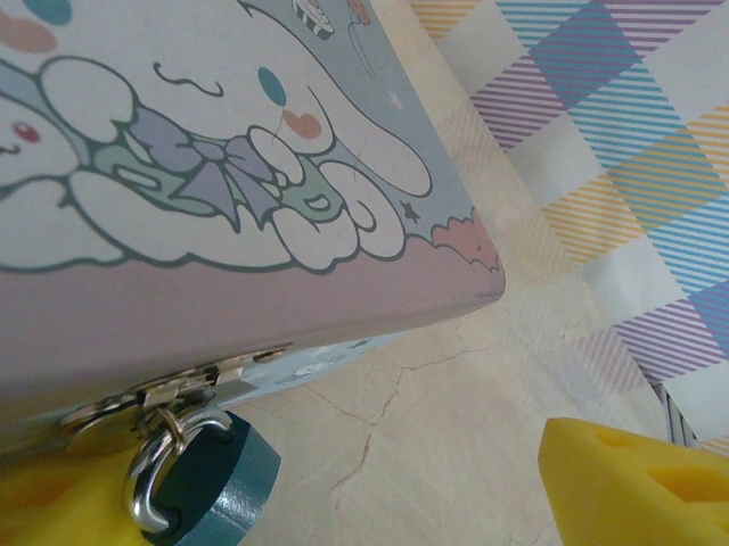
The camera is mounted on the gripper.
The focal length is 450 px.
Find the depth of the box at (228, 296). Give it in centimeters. 5.0
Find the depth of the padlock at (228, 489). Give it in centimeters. 7.2
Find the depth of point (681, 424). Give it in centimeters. 53.2
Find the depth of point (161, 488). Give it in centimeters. 7.2
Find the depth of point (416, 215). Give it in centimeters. 9.0
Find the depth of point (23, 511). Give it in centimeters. 6.0
